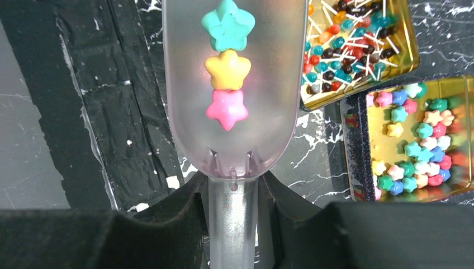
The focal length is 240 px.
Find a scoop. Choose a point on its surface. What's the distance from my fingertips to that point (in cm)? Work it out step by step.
Where the fingertips would meet: pixel (234, 168), depth ≈ 14.9 cm
Scoop: pixel (234, 152), depth ≈ 11.2 cm
Forward = object depth - fingertip depth = 11.2 - 14.9 = -3.7 cm
Right of the fingertips ≈ 0.1 cm
Down from the fingertips ≈ -1.2 cm
Distance = sqrt(forward^2 + right^2 + down^2) = sqrt((-3.7)^2 + 0.1^2 + (-1.2)^2) = 3.9 cm
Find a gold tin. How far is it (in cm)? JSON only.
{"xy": [405, 60], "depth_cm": 33.0}
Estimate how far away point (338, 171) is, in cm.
37.0
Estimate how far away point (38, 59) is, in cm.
28.9
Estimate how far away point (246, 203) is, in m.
0.115
